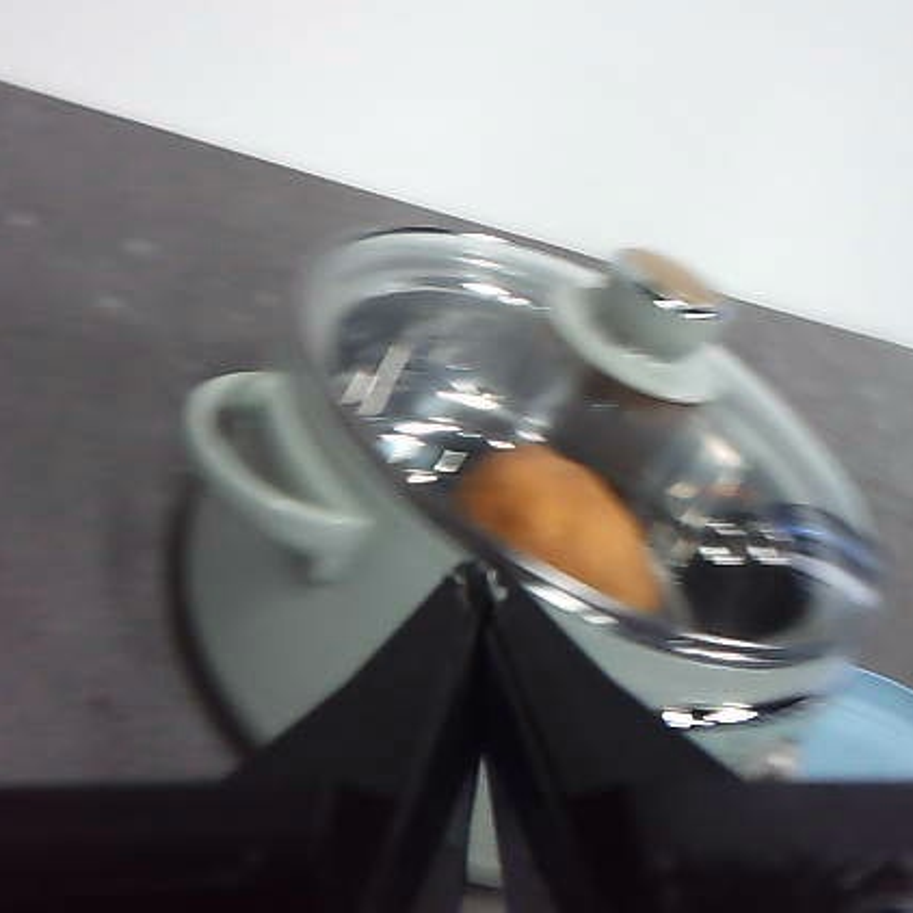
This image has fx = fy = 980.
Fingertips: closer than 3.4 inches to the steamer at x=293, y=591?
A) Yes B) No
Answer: B
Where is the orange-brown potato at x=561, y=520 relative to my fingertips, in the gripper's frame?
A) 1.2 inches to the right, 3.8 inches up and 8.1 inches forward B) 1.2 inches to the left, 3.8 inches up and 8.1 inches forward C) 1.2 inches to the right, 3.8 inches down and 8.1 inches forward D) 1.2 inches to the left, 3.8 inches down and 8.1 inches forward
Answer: C
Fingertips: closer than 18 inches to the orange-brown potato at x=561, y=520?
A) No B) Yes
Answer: B
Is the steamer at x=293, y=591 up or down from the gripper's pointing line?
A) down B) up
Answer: A
